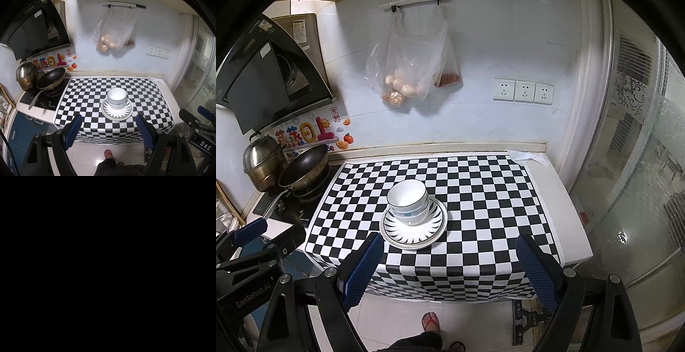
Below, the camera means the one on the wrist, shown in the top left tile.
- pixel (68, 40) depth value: 48.9 cm
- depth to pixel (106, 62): 73.2 cm
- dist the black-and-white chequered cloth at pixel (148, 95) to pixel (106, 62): 47.0 cm
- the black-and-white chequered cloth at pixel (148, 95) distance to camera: 62.5 cm
